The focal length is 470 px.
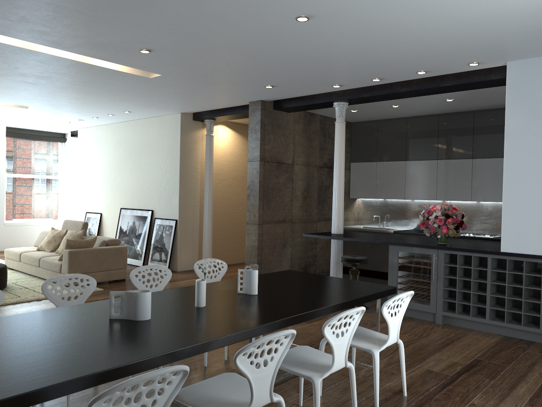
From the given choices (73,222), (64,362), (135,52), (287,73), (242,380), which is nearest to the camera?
(64,362)

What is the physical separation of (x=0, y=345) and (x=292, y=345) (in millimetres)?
2911

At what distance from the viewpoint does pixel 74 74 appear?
20.0 ft

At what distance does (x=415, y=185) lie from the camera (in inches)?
338

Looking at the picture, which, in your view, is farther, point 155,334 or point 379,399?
point 379,399

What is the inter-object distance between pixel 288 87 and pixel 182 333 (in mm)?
4686

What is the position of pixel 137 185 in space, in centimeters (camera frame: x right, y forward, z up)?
(-276, 974, 37)

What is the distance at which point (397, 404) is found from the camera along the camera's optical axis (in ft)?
11.2

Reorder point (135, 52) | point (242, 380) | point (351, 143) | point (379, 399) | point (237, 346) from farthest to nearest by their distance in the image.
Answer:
point (351, 143) > point (135, 52) > point (237, 346) > point (379, 399) > point (242, 380)

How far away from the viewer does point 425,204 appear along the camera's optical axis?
8.82m

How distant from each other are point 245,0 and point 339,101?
3.48 metres

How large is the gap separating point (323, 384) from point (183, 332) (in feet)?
5.36

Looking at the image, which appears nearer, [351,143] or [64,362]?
[64,362]

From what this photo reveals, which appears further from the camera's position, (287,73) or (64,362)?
(287,73)

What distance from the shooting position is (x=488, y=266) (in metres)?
5.25

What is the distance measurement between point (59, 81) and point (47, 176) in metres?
6.44

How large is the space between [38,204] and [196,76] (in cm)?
802

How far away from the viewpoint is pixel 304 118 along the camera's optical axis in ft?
27.3

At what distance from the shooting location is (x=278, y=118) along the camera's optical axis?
7.78m

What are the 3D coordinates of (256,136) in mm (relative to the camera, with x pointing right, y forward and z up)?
(-224, 7511, 1071)

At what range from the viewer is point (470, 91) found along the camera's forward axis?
654 cm

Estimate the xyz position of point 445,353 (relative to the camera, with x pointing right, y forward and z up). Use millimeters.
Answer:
(1695, 4547, -1454)

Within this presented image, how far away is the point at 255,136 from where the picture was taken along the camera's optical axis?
753 centimetres
